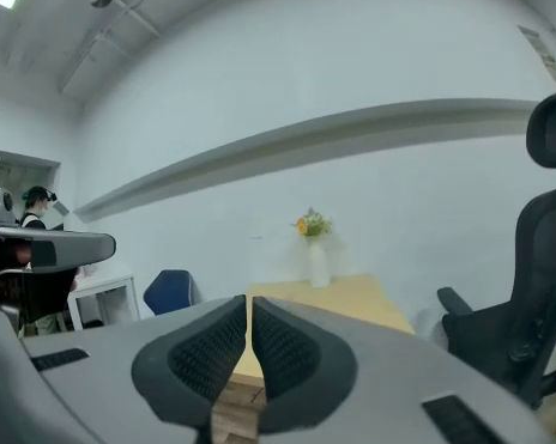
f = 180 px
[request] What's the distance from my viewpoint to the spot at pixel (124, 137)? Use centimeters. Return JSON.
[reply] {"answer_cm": 115.6}
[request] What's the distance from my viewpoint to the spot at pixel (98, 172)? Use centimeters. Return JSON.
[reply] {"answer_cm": 126.6}
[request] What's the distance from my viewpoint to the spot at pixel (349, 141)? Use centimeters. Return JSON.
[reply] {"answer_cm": 93.3}
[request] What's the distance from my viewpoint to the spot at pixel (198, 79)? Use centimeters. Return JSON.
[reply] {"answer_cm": 95.8}
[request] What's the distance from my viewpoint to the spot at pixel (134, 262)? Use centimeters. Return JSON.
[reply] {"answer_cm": 132.0}
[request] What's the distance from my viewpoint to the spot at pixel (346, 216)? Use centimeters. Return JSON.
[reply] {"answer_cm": 93.7}
